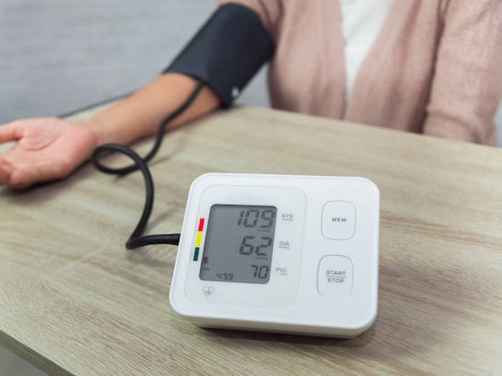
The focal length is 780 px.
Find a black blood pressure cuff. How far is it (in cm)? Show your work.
Position in the image: (226, 51)
Opposite edges: (195, 77), (260, 19)
Size in pixels = √((260 − 195)² + (77 − 19)²) = 87 px
Real size ≈ 10.3 cm
Distance = focal length × real size / size in pixels = 780 × 10.3 / 87 = 92.3 cm
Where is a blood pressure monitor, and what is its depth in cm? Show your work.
Position in the image: (279, 254)
Opposite edges: (177, 256), (377, 252)
Size in pixels = √((377 − 177)² + (256 − 252)²) = 200 px
Real size ≈ 14.9 cm
Distance = focal length × real size / size in pixels = 780 × 14.9 / 200 = 58.1 cm
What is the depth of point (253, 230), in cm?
59.5
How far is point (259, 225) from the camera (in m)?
0.596
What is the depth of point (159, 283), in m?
0.624
